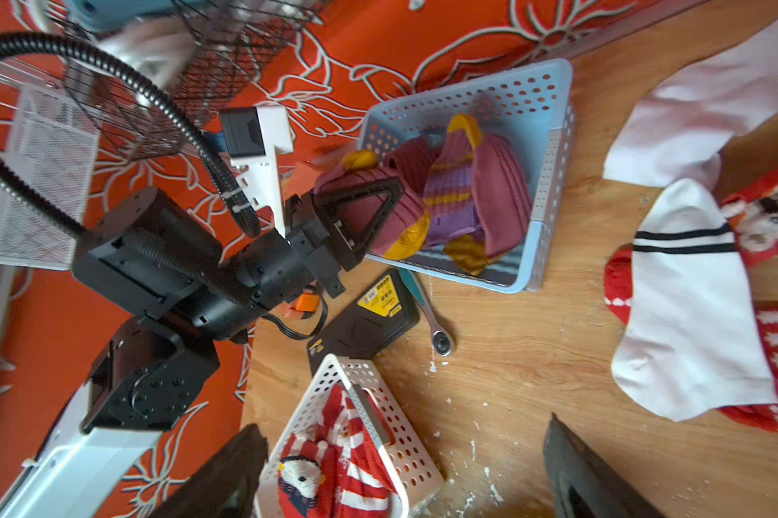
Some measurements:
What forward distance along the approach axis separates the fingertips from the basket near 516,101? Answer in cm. About 33 centimetres.
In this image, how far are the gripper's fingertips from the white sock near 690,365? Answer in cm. About 27 centimetres.
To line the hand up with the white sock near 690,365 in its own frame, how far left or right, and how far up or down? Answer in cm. 22 centimetres to the right, 9 centimetres down.
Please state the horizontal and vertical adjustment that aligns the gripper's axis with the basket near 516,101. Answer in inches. 5 inches to the right, 3 inches up.
